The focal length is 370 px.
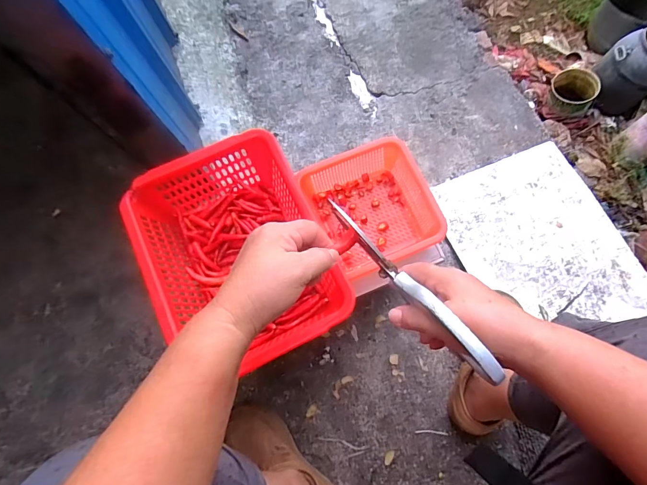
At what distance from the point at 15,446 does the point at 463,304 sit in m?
0.85

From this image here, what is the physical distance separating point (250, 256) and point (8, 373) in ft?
2.38

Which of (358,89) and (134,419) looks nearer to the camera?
(134,419)

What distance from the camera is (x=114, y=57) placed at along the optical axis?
0.45 metres

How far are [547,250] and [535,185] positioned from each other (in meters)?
0.15

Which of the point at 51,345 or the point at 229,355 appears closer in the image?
the point at 229,355

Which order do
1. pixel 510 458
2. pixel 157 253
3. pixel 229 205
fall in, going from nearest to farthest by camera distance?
pixel 157 253 → pixel 229 205 → pixel 510 458

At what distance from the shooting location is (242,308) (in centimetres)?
27.4

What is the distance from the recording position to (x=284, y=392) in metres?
0.71

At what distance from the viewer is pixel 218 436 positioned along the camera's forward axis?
273mm

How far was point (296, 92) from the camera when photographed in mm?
917

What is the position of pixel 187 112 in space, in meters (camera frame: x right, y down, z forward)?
(-0.263, -0.255, 0.754)

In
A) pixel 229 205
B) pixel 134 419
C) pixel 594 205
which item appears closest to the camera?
pixel 134 419

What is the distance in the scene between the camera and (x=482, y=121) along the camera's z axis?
867 mm

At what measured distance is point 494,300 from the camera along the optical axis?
26.3 centimetres

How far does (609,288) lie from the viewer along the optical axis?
27.61 inches

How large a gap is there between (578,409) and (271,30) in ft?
3.43

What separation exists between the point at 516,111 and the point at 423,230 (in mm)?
561

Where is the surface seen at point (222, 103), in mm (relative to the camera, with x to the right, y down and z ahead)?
(-225, -317, 867)

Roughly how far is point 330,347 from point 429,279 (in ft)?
1.48

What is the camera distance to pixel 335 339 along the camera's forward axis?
28.39 inches

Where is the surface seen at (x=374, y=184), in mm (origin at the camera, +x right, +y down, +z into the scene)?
(83, -92, 573)

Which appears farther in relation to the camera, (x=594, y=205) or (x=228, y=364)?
(x=594, y=205)
